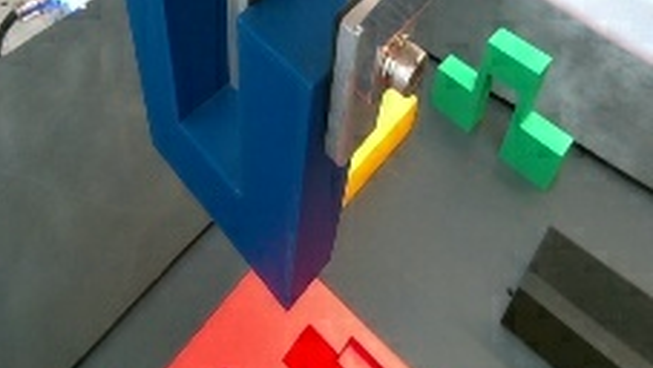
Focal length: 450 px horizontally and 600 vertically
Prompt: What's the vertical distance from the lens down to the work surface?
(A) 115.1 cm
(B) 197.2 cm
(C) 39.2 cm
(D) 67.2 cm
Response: (C) 39.2 cm

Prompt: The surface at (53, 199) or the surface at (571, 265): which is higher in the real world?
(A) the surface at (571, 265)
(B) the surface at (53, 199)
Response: (B) the surface at (53, 199)

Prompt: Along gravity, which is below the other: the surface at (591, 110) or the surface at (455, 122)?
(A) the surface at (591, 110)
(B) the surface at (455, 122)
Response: (B) the surface at (455, 122)

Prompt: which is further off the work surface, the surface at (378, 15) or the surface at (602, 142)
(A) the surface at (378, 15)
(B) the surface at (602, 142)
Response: (A) the surface at (378, 15)

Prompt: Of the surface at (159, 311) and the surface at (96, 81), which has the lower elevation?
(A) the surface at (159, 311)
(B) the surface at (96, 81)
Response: (A) the surface at (159, 311)

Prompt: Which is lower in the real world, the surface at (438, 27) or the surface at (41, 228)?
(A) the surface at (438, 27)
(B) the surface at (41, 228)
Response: (A) the surface at (438, 27)

